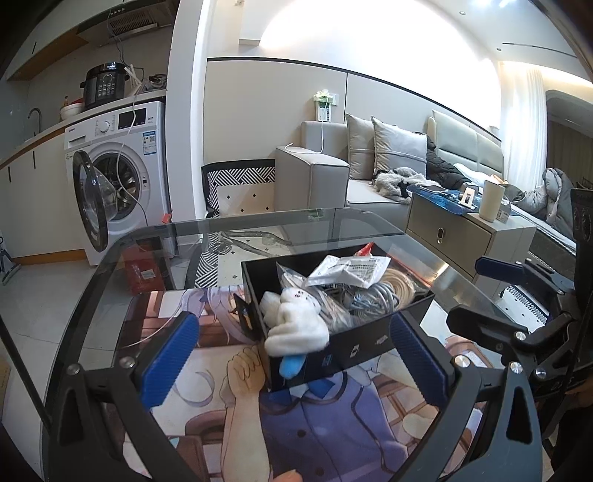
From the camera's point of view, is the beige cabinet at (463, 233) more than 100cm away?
no
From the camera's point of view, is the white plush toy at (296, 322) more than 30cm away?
no
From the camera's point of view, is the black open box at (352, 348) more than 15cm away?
yes
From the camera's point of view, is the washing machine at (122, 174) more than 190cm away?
no
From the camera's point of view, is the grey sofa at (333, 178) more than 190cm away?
no
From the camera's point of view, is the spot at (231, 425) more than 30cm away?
no
